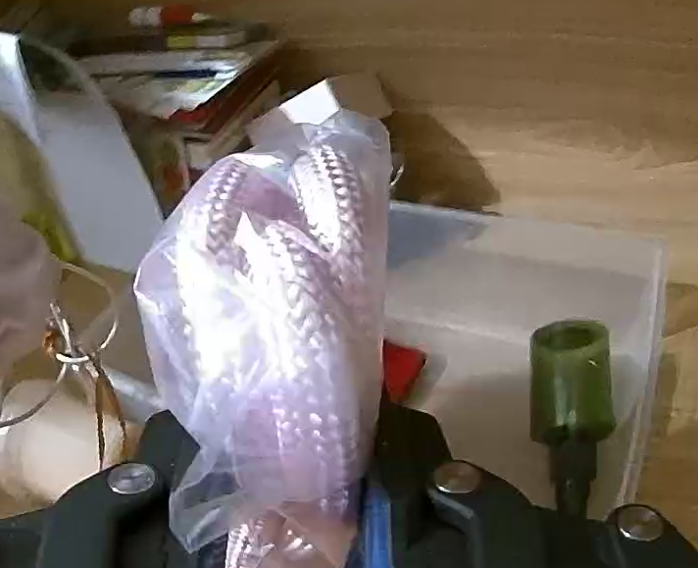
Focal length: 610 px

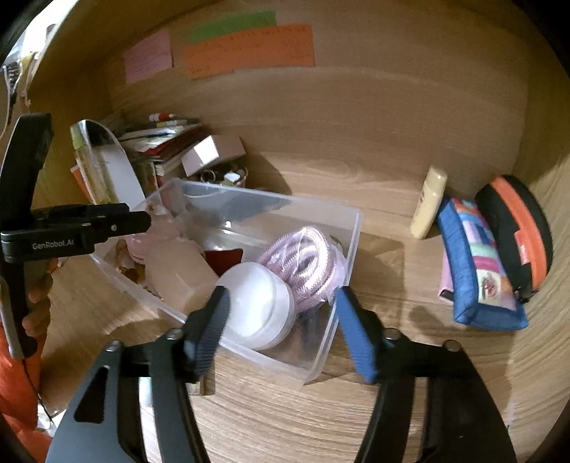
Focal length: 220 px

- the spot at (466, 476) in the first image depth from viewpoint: 8.6 cm
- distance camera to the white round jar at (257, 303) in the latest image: 13.7 cm
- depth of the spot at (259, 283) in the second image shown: 14.6 cm
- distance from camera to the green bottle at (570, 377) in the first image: 26.6 cm
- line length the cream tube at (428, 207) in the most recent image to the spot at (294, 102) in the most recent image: 22.6 cm
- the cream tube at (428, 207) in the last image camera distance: 23.4 cm
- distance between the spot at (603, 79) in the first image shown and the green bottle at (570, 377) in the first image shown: 19.5 cm
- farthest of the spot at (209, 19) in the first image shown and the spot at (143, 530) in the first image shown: the spot at (209, 19) in the first image shown
